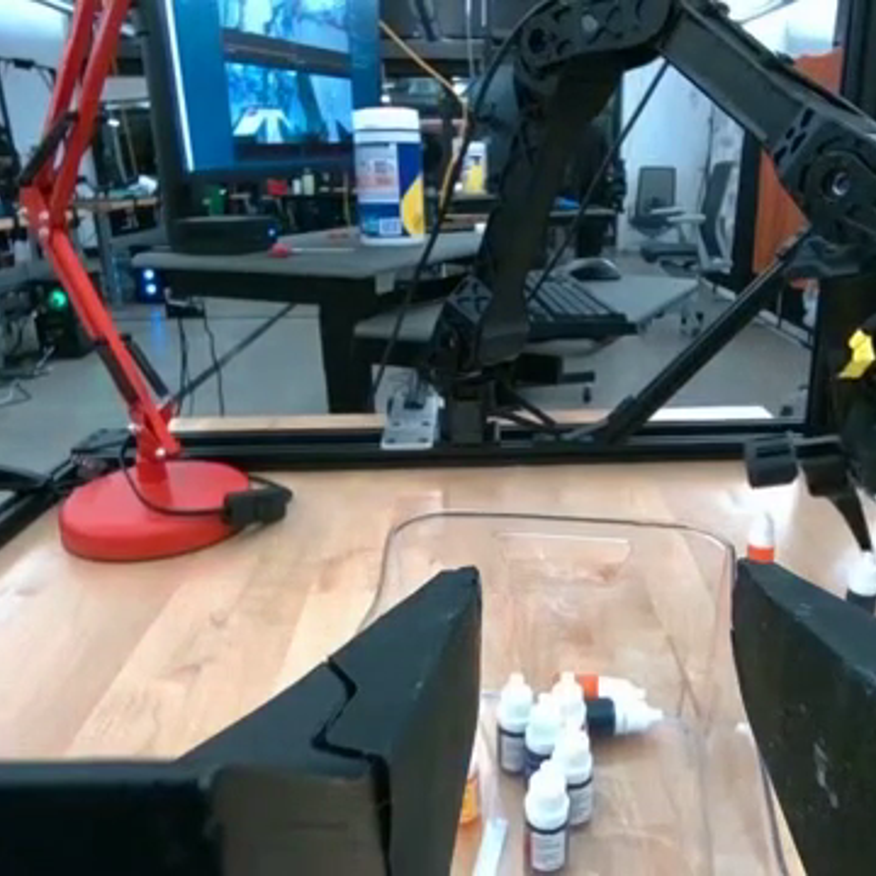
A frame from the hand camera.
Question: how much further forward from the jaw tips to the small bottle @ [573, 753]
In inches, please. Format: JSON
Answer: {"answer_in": 7.4}

